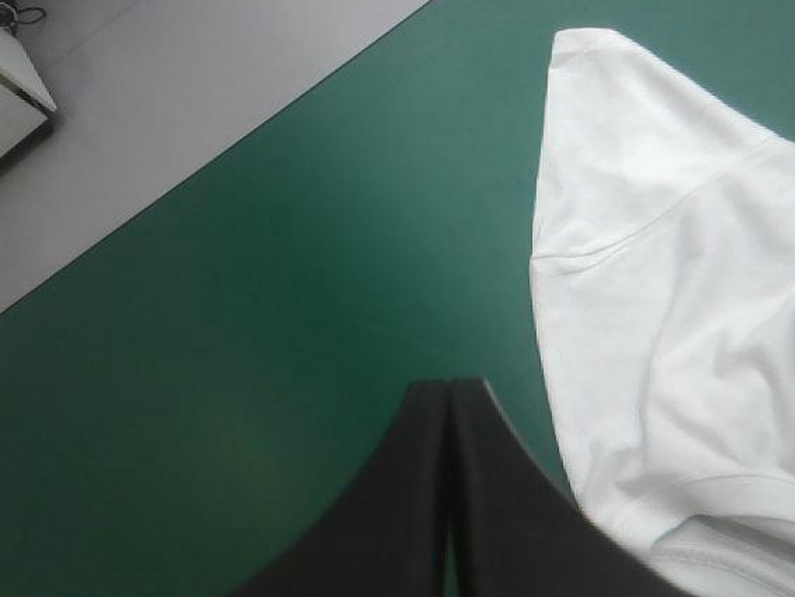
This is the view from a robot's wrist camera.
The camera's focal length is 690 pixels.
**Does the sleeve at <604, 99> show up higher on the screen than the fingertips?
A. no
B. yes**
B

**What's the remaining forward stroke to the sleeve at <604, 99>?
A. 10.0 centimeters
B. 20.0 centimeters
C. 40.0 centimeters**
C

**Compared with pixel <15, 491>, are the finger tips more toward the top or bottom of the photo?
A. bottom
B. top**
B

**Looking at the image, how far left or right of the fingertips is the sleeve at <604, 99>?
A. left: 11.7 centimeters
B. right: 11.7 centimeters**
B

